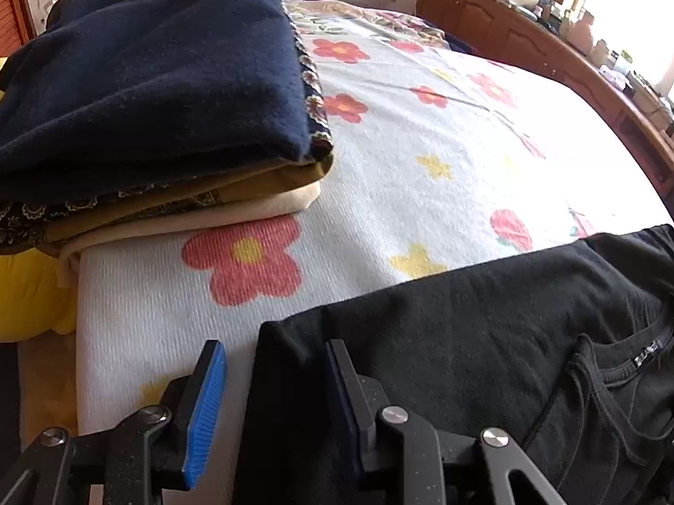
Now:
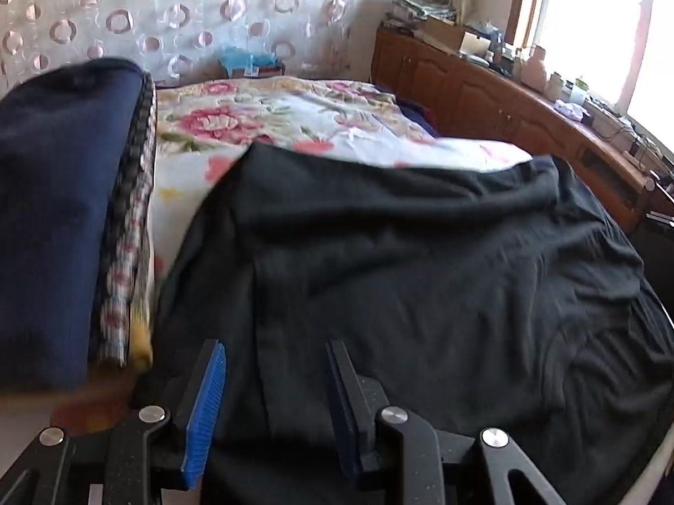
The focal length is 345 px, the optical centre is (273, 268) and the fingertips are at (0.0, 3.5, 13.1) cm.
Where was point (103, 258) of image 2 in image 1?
[298, 59]
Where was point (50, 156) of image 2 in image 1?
out of view
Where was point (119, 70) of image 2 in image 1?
out of view
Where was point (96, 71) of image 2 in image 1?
out of view
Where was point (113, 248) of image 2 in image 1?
[303, 61]
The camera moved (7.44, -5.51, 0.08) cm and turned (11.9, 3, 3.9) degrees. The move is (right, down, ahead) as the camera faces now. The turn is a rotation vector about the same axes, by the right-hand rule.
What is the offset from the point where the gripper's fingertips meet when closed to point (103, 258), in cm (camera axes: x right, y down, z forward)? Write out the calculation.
Match in image 1: (298, 59)
Lens distortion: too large to triangulate
Depth by eye ≈ 14.4 cm
Right of the camera ≈ -7.8 cm
Down from the camera ≈ -0.4 cm
From the fingertips = (right, down, depth) − fingertips = (-7.8, -0.4, 14.4) − (0.0, 3.5, 13.1) = (-7.8, -3.9, 1.3) cm
Between the fingers? no
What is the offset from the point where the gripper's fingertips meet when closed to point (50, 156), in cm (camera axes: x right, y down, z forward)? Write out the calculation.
Match in image 1: out of view, so can't triangulate
Depth by eye ≈ 14.3 cm
Right of the camera ≈ -11.5 cm
Down from the camera ≈ -5.7 cm
From the fingertips = (right, down, depth) − fingertips = (-11.5, -5.7, 14.3) − (0.0, 3.5, 13.1) = (-11.5, -9.2, 1.2) cm
Between the fingers? no
